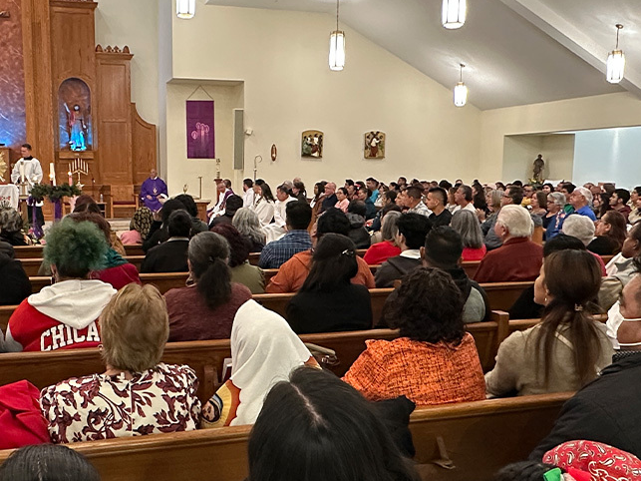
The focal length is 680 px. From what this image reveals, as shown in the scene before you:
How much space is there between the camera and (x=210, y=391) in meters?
2.68

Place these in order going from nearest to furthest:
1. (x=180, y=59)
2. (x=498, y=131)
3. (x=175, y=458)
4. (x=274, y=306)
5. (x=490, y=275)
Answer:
(x=175, y=458) → (x=274, y=306) → (x=490, y=275) → (x=180, y=59) → (x=498, y=131)

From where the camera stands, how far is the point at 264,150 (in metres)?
13.3

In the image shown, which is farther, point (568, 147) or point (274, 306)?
point (568, 147)

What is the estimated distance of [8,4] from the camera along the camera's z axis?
11832 mm

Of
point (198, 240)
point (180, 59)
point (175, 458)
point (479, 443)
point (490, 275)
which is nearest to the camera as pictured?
point (175, 458)

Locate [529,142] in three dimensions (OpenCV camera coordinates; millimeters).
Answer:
(4269, -2024, 14703)

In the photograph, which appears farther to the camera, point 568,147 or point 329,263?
point 568,147

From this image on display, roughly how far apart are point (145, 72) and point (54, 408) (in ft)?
39.9

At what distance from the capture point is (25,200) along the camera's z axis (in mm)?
9744

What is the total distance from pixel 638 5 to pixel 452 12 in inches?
112

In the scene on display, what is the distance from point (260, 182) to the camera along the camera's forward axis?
10.1 meters

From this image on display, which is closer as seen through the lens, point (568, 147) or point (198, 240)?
point (198, 240)

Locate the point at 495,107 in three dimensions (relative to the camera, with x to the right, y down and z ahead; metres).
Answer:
(3.59, -2.76, 14.71)

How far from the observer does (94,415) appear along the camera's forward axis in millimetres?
1753

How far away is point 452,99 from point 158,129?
6159 mm

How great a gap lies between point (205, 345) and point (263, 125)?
11.0 m

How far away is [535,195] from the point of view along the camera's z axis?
9068 mm

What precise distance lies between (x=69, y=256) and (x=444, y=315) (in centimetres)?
155

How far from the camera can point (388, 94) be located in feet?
46.9

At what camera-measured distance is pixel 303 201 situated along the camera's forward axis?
5493 millimetres

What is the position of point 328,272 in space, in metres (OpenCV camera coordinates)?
(0.03, 0.14, 2.97)

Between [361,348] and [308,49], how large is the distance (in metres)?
11.3
